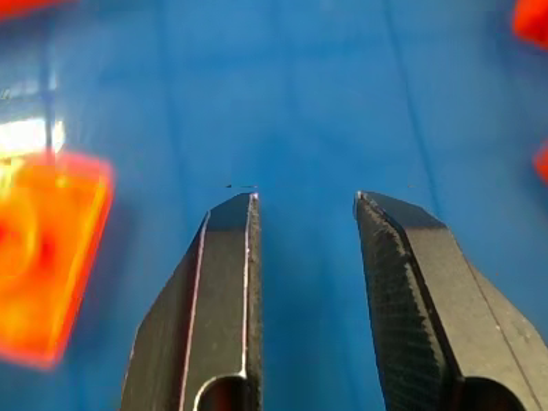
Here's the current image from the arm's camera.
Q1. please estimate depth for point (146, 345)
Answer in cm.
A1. Around 6.7 centimetres

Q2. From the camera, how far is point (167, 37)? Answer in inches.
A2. Around 5.2 inches

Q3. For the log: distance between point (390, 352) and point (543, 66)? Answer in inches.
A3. Around 4.1 inches

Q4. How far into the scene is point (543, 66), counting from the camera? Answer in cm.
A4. Around 14.8 centimetres

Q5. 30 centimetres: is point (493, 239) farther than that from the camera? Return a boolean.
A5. False

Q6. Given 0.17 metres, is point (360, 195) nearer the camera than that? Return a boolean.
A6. True

